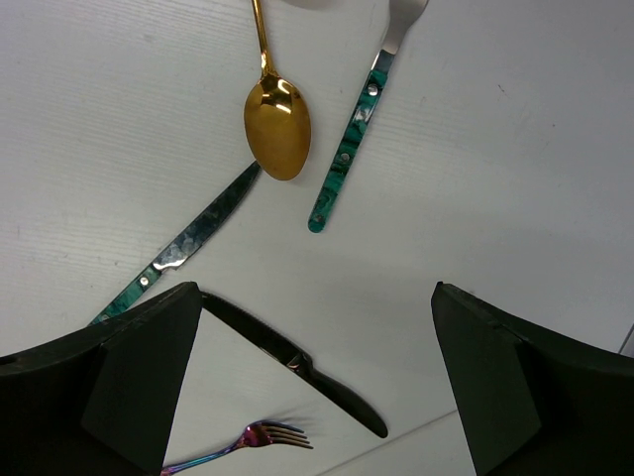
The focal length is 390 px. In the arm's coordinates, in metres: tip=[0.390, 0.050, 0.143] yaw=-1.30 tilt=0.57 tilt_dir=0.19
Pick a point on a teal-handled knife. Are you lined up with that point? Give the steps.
Teal-handled knife: at (214, 215)
Where the gripper would land: (307, 210)
Offset right in the image ≈ -0.067 m
Offset up in the image ≈ -0.002 m
Image right, in the arm's axes = (cos(yaw), sin(yaw)) = (cos(-1.30), sin(-1.30)) = (0.267, -0.964)
Image up, in the arm's axes = (-sin(yaw), cos(yaw)) = (0.964, 0.267)
Move = offset right * image right + offset up * image up = -0.067 * (0.267, -0.964) + (-0.002) * (0.964, 0.267) = (-0.020, 0.064) m
New position = tip + move = (0.390, 0.050) + (-0.020, 0.064) = (0.370, 0.114) m
Distance to move = sqrt((-0.020)^2 + 0.064^2) = 0.067 m
Lined up (within 0.02 m)? 0.067 >= 0.02, so no
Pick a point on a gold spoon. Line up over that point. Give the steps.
Gold spoon: at (275, 111)
Where the gripper would land: (307, 210)
Offset right in the image ≈ -0.019 m
Offset up in the image ≈ 0.067 m
Image right, in the arm's axes = (cos(yaw), sin(yaw)) = (cos(-1.30), sin(-1.30)) = (0.267, -0.964)
Image up, in the arm's axes = (-sin(yaw), cos(yaw)) = (0.964, 0.267)
Move = offset right * image right + offset up * image up = -0.019 * (0.267, -0.964) + 0.067 * (0.964, 0.267) = (0.060, 0.036) m
New position = tip + move = (0.390, 0.050) + (0.060, 0.036) = (0.450, 0.086) m
Distance to move = sqrt(0.060^2 + 0.036^2) = 0.070 m
Lined up already (within 0.02 m)? 0.070 >= 0.02, so no
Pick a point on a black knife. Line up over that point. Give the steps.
Black knife: at (239, 319)
Where the gripper would land: (307, 210)
Offset right in the image ≈ -0.055 m
Offset up in the image ≈ -0.085 m
Image right, in the arm's axes = (cos(yaw), sin(yaw)) = (cos(-1.30), sin(-1.30)) = (0.267, -0.964)
Image up, in the arm's axes = (-sin(yaw), cos(yaw)) = (0.964, 0.267)
Move = offset right * image right + offset up * image up = -0.055 * (0.267, -0.964) + (-0.085) * (0.964, 0.267) = (-0.097, 0.030) m
New position = tip + move = (0.390, 0.050) + (-0.097, 0.030) = (0.293, 0.080) m
Distance to move = sqrt((-0.097)^2 + 0.030^2) = 0.102 m
Lined up already (within 0.02 m)? 0.102 >= 0.02, so no
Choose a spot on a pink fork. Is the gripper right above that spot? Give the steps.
Pink fork: at (261, 433)
Where the gripper would land: (307, 210)
Offset right in the image ≈ -0.045 m
Offset up in the image ≈ -0.198 m
Image right, in the arm's axes = (cos(yaw), sin(yaw)) = (cos(-1.30), sin(-1.30)) = (0.267, -0.964)
Image up, in the arm's axes = (-sin(yaw), cos(yaw)) = (0.964, 0.267)
Move = offset right * image right + offset up * image up = -0.045 * (0.267, -0.964) + (-0.198) * (0.964, 0.267) = (-0.203, -0.009) m
New position = tip + move = (0.390, 0.050) + (-0.203, -0.009) = (0.187, 0.041) m
Distance to move = sqrt((-0.203)^2 + (-0.009)^2) = 0.203 m
Lined up (within 0.02 m)? 0.203 >= 0.02, so no
